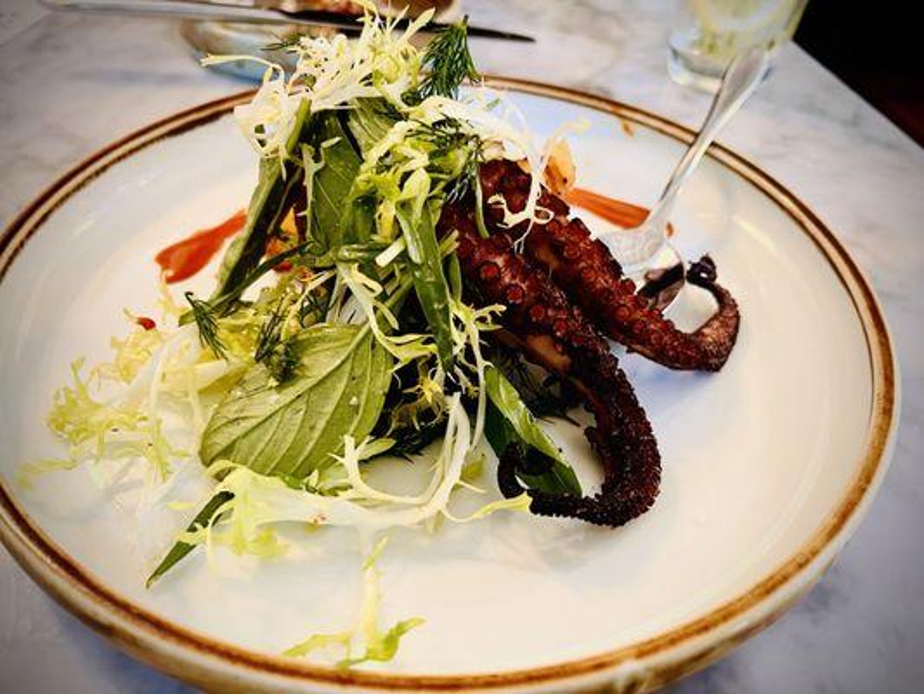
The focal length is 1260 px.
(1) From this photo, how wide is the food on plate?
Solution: approximately 0.178 m
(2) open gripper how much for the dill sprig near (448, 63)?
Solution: approximately 0.018 m
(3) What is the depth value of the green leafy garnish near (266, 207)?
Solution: approximately 0.397 m
